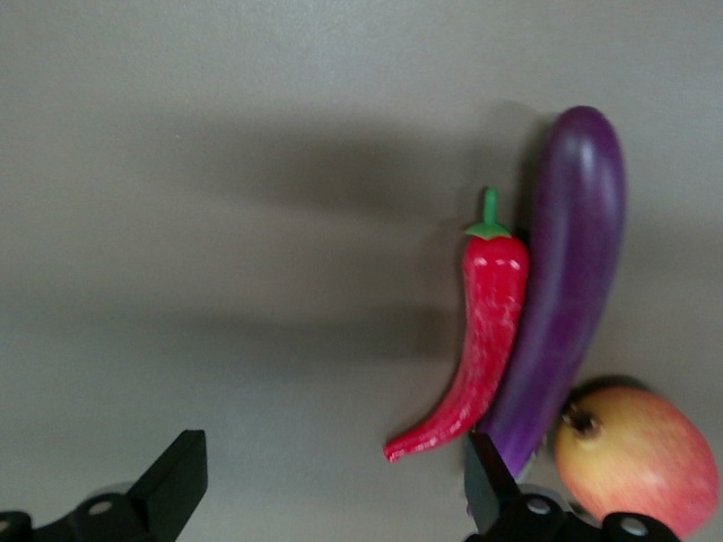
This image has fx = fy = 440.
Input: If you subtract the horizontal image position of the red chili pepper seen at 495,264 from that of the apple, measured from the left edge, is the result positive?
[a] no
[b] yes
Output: b
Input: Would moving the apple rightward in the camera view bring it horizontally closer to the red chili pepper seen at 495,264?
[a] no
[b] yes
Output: a
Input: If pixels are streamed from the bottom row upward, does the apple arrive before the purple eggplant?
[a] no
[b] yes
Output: b
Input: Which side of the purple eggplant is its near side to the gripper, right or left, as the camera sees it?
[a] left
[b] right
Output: a
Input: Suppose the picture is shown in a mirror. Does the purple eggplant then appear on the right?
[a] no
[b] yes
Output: a
